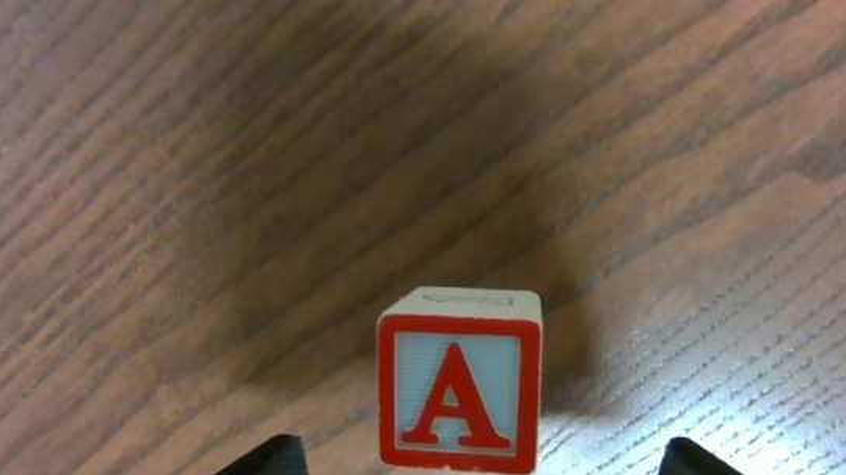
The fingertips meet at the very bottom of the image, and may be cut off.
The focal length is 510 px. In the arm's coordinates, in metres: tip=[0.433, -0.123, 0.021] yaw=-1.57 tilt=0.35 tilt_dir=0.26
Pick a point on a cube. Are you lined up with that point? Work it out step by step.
Cube: pixel (459, 334)
Going straight down, the gripper lands at: (473, 462)
Error right in the picture ≈ -0.002 m
Error up in the picture ≈ 0.025 m
Picture right, in the arm's axes = (cos(yaw), sin(yaw)) = (cos(-1.57), sin(-1.57)) = (0.001, -1.000)
Picture up, in the arm's axes = (-sin(yaw), cos(yaw)) = (1.000, 0.001)
Move = error right × picture right + error up × picture up = -0.002 × (0.001, -1.000) + 0.025 × (1.000, 0.001) = (0.025, 0.002) m
Target = tip + move = (0.433, -0.123) + (0.025, 0.002) = (0.458, -0.121) m
Distance to move = √(0.025² + 0.002²) = 0.025 m
Lined up (within 0.02 m)? 0.025 ≥ 0.02, so no
